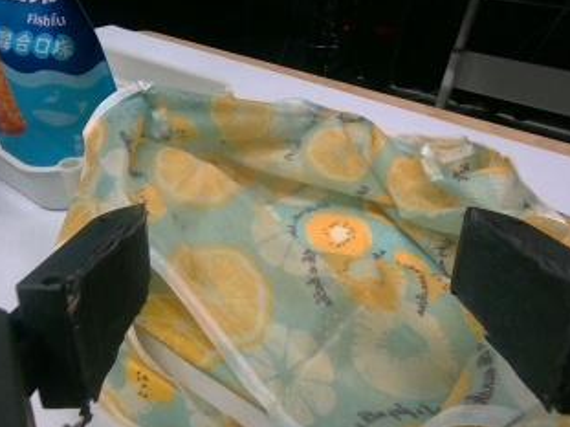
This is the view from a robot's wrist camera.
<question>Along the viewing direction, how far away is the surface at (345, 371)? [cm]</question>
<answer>16.0 centimeters</answer>
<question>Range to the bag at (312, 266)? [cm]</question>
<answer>16.8 centimeters</answer>
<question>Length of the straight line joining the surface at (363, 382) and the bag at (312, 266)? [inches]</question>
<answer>1.9 inches</answer>
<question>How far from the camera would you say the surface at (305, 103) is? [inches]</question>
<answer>12.1 inches</answer>
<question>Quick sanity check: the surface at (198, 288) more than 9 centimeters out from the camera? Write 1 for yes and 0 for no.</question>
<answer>1</answer>
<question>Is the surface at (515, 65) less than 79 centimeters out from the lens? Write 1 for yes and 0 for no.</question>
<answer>0</answer>
